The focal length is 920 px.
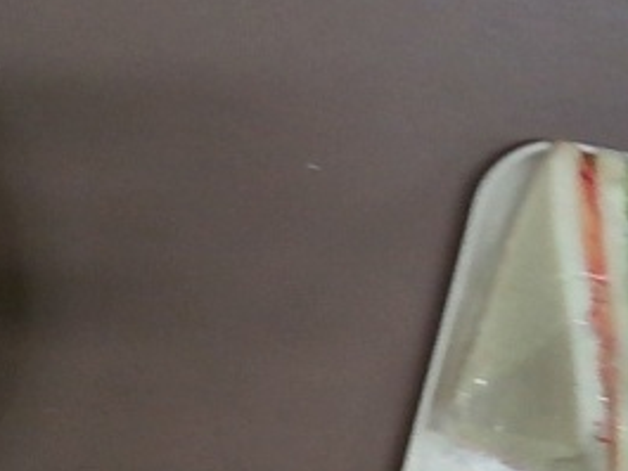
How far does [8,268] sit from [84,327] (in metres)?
0.05

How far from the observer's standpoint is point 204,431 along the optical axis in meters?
0.45

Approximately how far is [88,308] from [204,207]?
0.247 feet

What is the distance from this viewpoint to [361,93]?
1.339 ft

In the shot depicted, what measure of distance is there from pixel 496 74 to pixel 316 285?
4.82 inches

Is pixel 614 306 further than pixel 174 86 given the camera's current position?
No

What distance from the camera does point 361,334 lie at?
17.16 inches

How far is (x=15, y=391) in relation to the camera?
17.29 inches

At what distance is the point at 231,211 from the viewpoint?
16.52 inches

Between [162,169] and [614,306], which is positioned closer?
[614,306]

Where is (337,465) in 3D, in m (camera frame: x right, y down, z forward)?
(0.011, 0.113, 0.452)

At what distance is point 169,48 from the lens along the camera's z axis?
0.40 meters

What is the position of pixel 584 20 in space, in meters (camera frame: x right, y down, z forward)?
(0.113, -0.091, 0.403)

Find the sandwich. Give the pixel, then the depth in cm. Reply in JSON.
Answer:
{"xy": [588, 332], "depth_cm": 36.4}

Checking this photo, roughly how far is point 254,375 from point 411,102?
0.15m

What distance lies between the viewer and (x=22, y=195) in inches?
16.32

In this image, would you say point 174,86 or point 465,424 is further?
point 465,424

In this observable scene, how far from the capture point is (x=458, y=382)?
43.3 centimetres
